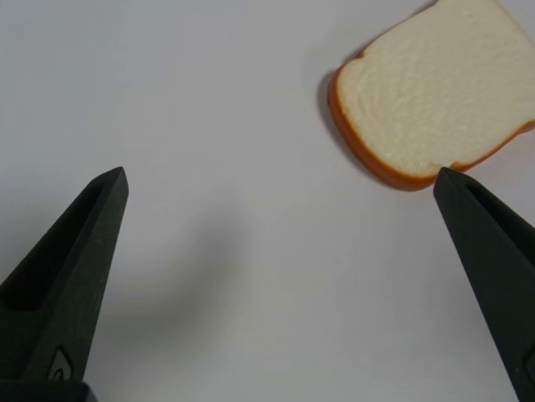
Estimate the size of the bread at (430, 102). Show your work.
Physical size ≈ 13.6 cm
Edges: (352, 154), (528, 39)
Size in the image = √((528 − 352)² + (154 − 39)²) = 210 px
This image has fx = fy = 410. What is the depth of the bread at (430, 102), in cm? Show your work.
Distance = focal length × physical size ÷ size in the image = 410 × 13.6 ÷ 210 = 26.6 cm
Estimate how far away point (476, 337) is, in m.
0.244
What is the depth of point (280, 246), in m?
0.265
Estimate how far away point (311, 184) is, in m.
0.273
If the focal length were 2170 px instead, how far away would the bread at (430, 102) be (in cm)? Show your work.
Distance = focal length × physical size ÷ size in the image = 2170 × 13.6 ÷ 210 = 140.5 cm
